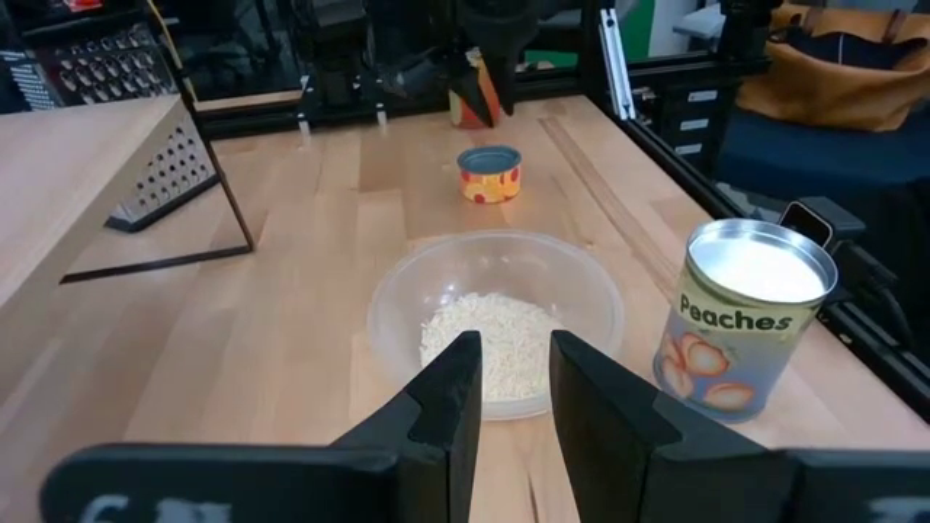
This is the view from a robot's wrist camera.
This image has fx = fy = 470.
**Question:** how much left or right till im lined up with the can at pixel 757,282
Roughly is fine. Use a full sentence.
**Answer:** The off-center distance of the can at pixel 757,282 from the gripper centerline is 0.13 m right.

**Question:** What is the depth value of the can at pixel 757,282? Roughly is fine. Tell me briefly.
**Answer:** The depth of the can at pixel 757,282 is 0.22 m.

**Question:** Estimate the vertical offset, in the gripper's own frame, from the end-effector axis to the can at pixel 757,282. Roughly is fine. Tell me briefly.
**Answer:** Go 0.03 m down.

